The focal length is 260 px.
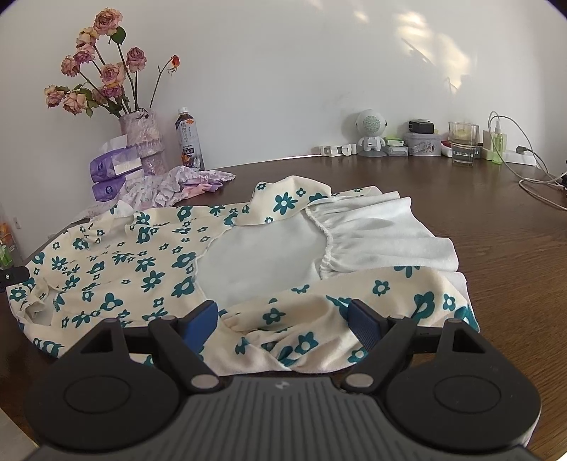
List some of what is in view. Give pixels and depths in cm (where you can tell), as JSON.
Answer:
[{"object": "crumpled lilac floral garment", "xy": [167, 188], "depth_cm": 50.3}, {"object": "cable", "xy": [532, 177]}, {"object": "glass", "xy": [462, 142]}]

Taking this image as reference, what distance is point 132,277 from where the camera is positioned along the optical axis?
268 mm

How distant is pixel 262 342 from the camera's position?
0.502 ft

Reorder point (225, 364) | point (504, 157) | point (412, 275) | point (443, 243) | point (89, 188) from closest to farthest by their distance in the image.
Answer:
point (225, 364) < point (412, 275) < point (443, 243) < point (504, 157) < point (89, 188)

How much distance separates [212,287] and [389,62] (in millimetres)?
758

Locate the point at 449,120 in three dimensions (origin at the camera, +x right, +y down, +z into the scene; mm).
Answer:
(515, -373, 642)

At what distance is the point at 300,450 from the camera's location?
0.036 metres

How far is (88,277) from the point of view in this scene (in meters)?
0.278

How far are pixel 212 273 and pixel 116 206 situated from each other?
24.7 centimetres

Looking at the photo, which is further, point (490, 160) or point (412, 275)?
point (490, 160)

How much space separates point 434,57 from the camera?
55.8 cm

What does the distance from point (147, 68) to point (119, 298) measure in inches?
31.00

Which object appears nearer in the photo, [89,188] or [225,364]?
[225,364]

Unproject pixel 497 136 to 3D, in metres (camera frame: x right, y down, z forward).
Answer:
(0.591, -0.286, 0.510)

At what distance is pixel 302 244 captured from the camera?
0.934 feet

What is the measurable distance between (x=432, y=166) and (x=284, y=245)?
1.499ft

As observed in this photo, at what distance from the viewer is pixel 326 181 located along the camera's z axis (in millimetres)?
508

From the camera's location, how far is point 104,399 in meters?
0.041
